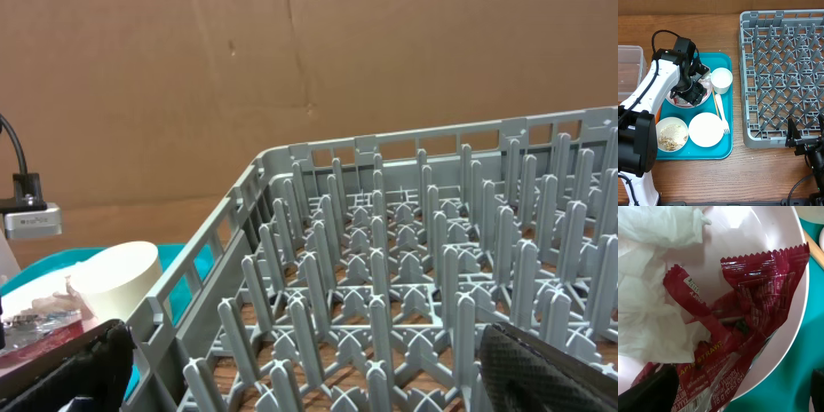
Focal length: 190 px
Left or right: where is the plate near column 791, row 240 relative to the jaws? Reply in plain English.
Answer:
Pretty sure it's right.
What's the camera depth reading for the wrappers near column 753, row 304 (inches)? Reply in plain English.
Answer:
Depth: 4 inches.
